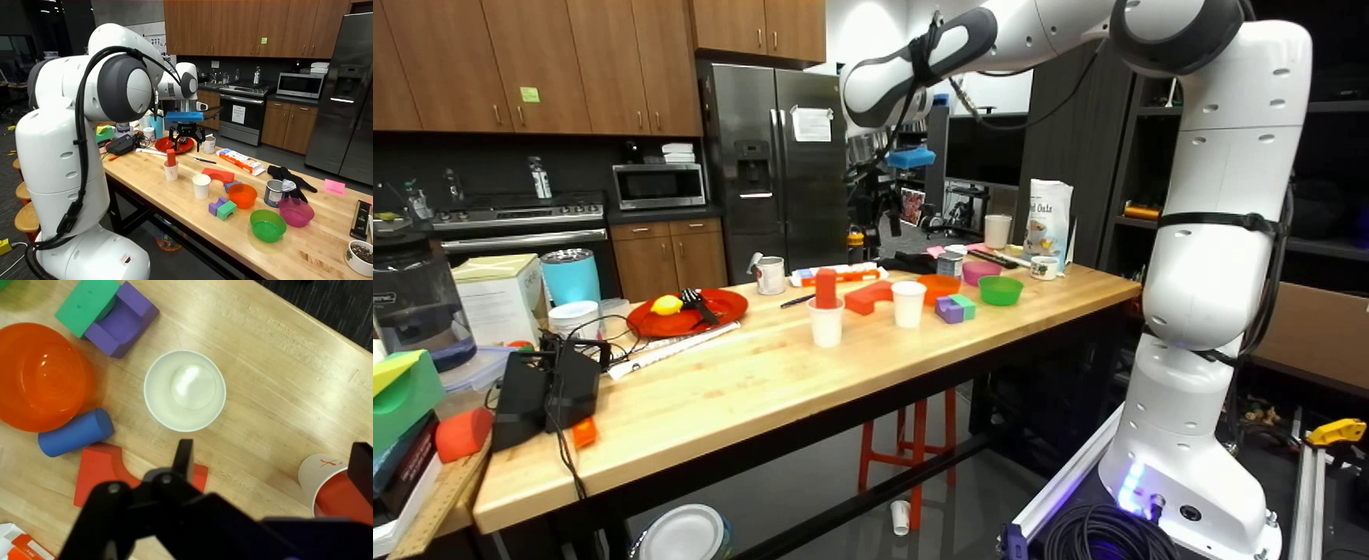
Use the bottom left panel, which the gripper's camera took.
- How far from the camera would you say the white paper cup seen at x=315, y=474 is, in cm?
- Roughly 31.5 cm
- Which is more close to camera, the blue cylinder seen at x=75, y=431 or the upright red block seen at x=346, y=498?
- The upright red block
